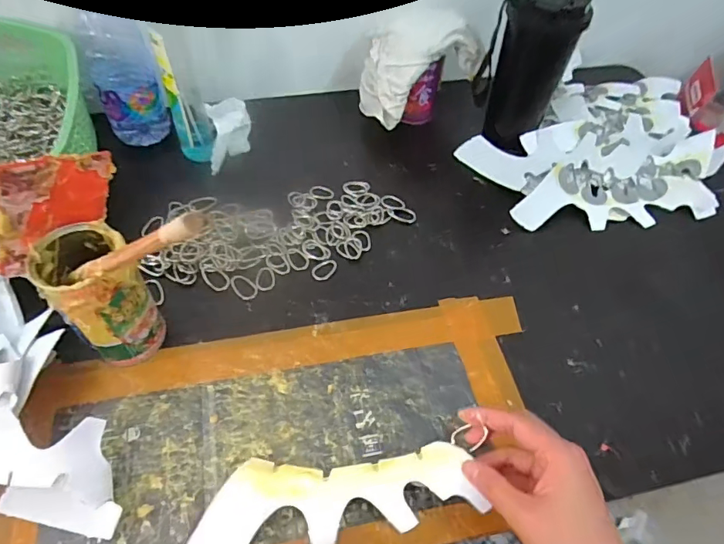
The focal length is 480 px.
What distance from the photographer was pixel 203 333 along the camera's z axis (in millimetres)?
465

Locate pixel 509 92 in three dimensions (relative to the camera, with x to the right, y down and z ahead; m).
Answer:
(0.179, -0.218, 0.595)

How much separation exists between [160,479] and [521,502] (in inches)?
10.61

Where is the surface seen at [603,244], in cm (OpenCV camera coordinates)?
(27.8, -3.2, 56.0)

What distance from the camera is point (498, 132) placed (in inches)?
24.70

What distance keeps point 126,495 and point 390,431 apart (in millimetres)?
212

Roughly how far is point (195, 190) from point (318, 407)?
399mm

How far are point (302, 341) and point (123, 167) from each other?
15.03 inches

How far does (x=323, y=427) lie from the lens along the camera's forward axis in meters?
0.41

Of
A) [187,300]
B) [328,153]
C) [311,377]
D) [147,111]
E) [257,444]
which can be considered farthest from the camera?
[328,153]

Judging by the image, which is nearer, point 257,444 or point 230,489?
point 230,489

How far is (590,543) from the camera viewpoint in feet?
0.96

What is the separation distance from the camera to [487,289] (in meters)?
0.51

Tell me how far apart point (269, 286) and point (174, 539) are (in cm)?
23.8

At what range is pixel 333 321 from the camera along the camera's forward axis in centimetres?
47.4

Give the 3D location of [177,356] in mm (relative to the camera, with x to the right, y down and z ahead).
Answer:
(-170, 78, 444)

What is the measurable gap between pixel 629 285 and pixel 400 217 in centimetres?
26.4

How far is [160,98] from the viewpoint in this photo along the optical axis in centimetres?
60.3

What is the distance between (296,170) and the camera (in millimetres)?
688

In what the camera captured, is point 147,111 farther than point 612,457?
Yes

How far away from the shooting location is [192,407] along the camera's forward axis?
0.42 meters

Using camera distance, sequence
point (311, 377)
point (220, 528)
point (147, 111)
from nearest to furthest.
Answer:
1. point (220, 528)
2. point (311, 377)
3. point (147, 111)
